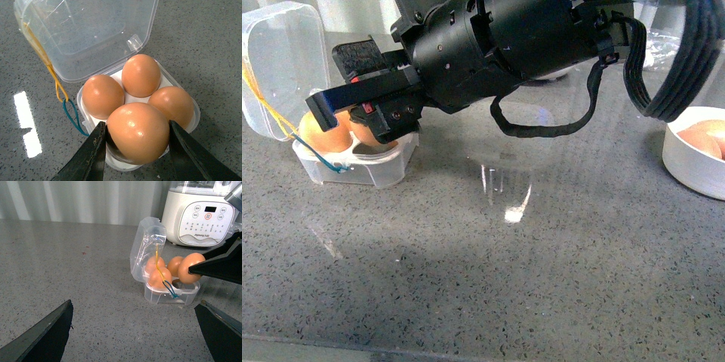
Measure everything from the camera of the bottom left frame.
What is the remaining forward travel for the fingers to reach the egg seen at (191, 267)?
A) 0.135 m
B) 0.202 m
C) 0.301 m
A
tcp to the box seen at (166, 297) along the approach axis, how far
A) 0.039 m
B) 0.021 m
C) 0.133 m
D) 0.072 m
C
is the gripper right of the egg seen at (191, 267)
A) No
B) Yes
A
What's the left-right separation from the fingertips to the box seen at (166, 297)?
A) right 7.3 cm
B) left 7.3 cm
A
